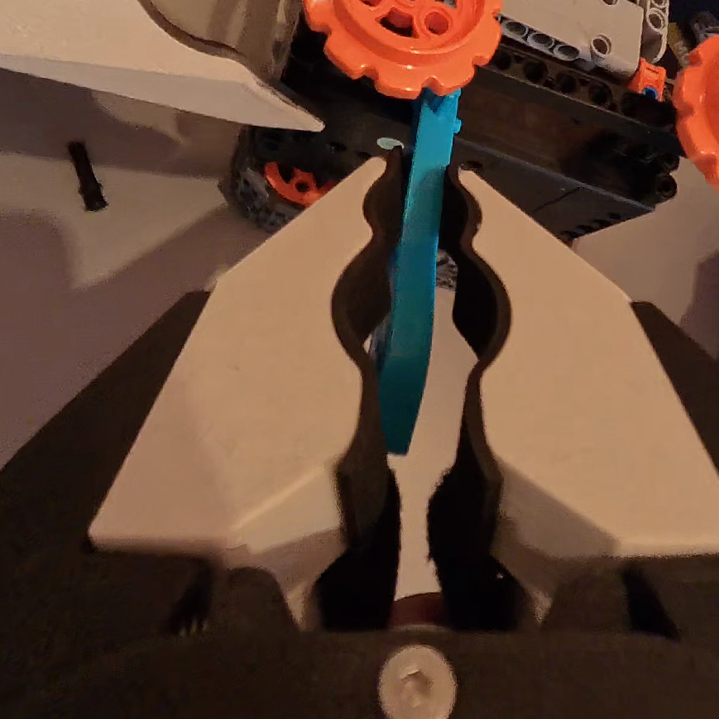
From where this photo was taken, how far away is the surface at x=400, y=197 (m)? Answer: Approx. 0.126 m
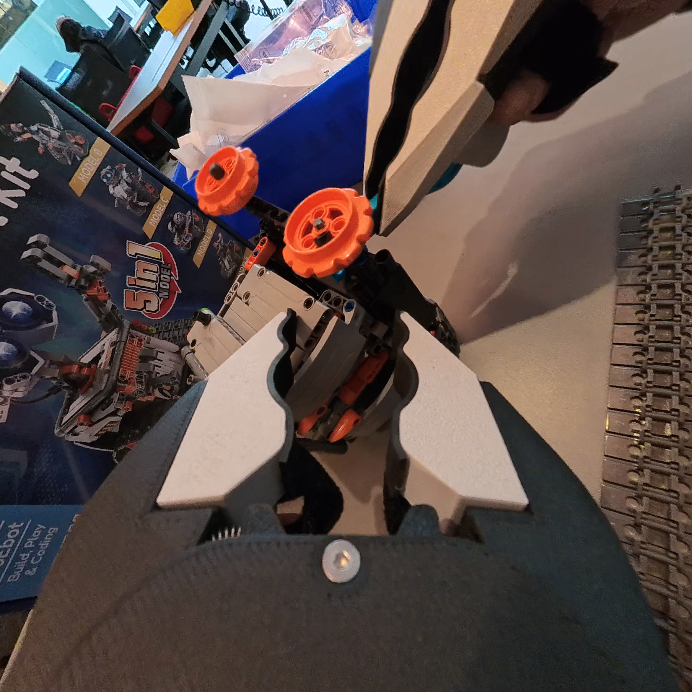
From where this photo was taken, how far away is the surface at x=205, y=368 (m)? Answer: Approx. 0.164 m
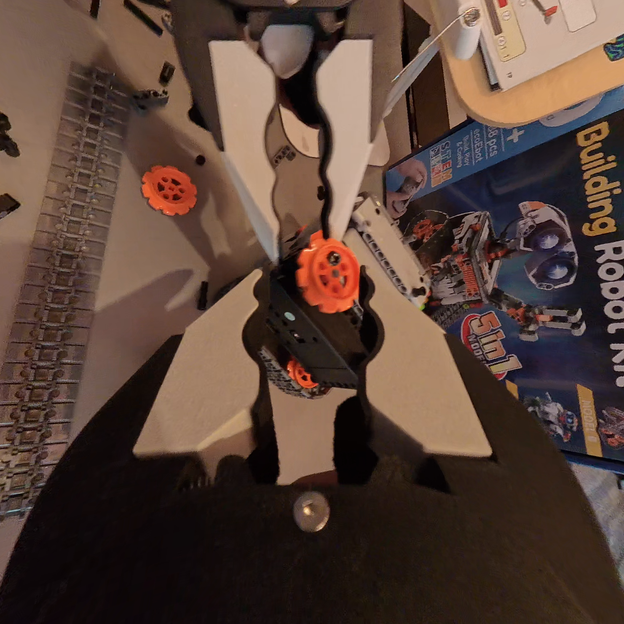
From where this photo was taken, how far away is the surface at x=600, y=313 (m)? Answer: Approx. 0.219 m
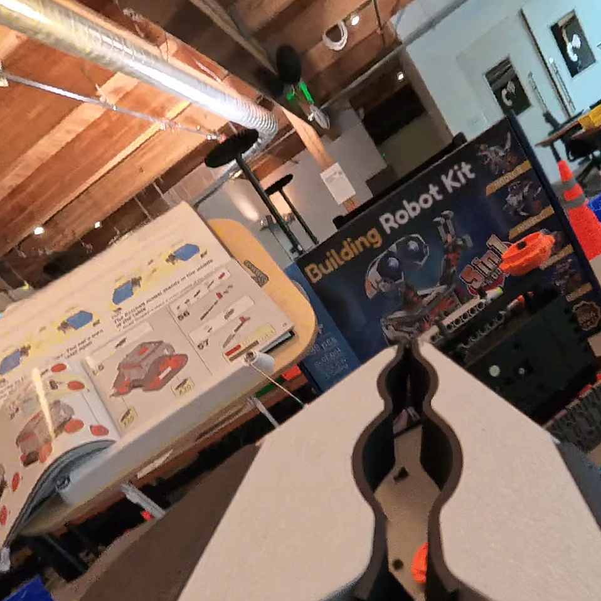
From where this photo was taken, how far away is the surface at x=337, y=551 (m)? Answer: Approx. 0.069 m
